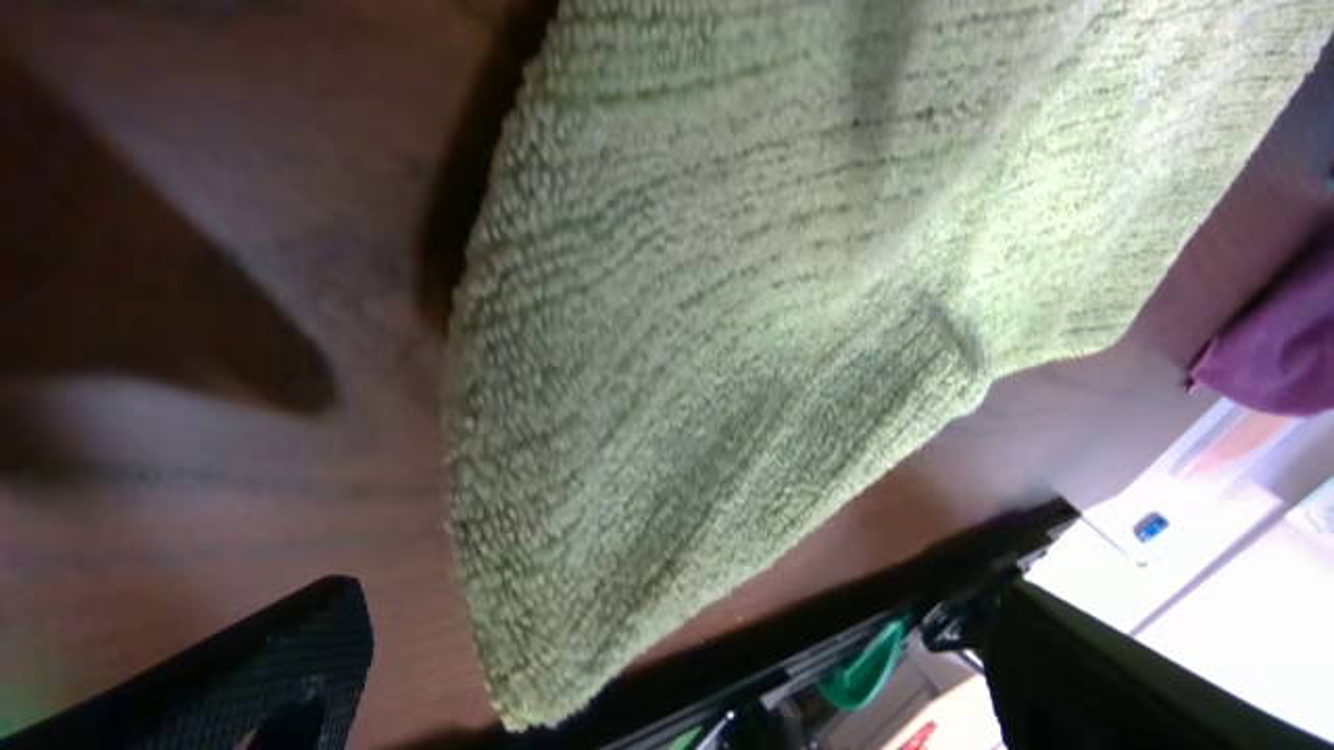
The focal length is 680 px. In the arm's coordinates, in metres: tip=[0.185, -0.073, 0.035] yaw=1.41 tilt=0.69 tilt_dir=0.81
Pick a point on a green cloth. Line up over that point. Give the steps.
Green cloth: pixel (849, 205)
Going straight down, the gripper lands at: (596, 514)
Error right in the image ≈ 0.065 m
Error up in the image ≈ 0.023 m
Image right, in the arm's axes = (cos(yaw), sin(yaw)) = (cos(1.41), sin(1.41)) = (0.160, 0.987)
Image up, in the arm's axes = (-sin(yaw), cos(yaw)) = (-0.987, 0.160)
Move = error right · image right + error up · image up = 0.065 · (0.160, 0.987) + 0.023 · (-0.987, 0.160) = (-0.012, 0.068) m
Target = tip + move = (0.185, -0.073) + (-0.012, 0.068) = (0.173, -0.005) m
Distance to move = √((-0.012)² + 0.068²) = 0.069 m
Lined up to begin with (within 0.02 m)? 0.069 ≥ 0.02, so no
